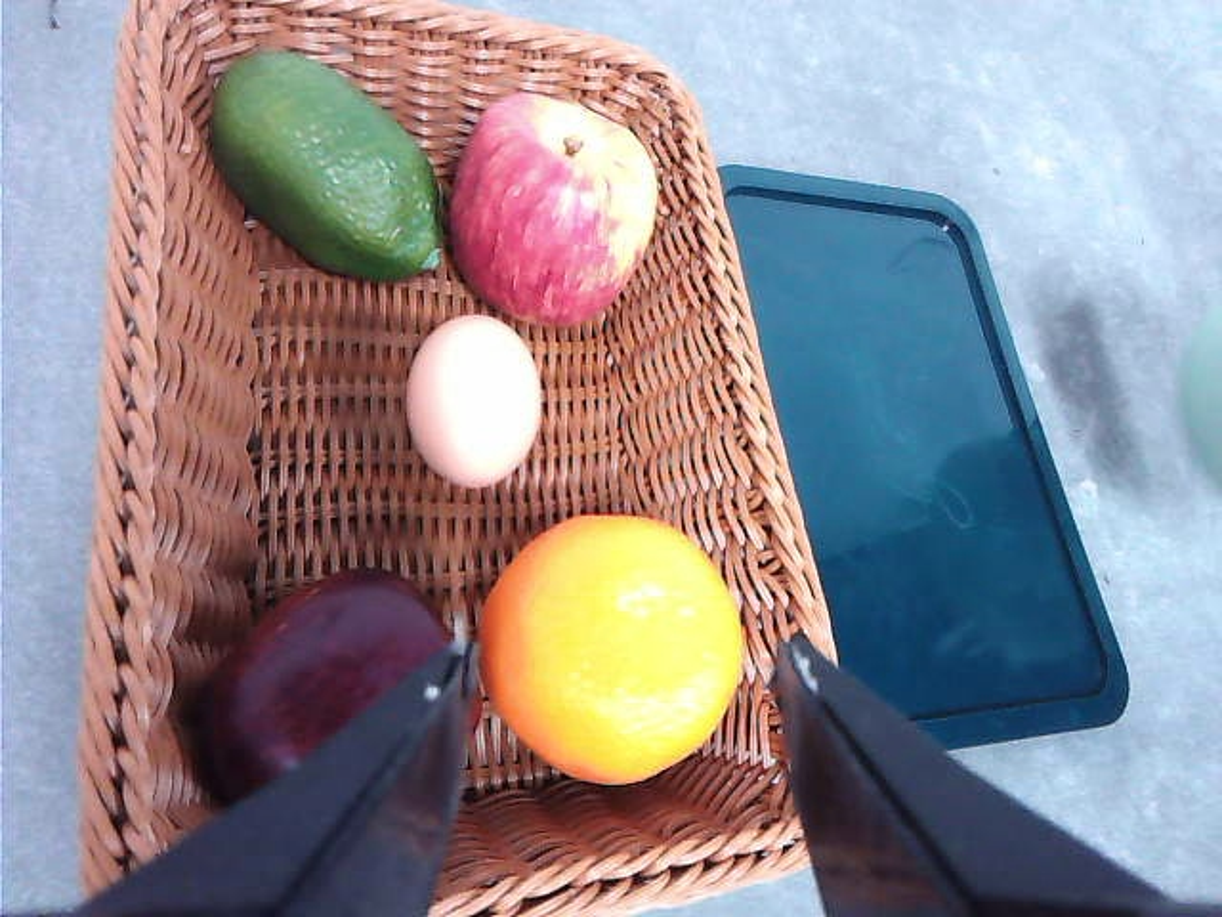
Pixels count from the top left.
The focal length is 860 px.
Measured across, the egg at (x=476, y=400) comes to 4.3 cm.
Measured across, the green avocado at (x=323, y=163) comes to 5.5 cm.
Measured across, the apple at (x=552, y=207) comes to 6.7 cm.
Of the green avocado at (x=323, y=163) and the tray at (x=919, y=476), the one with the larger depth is the tray.
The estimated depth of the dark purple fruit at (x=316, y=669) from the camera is 20.6 cm.
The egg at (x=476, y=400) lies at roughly 27.0 cm from the camera.
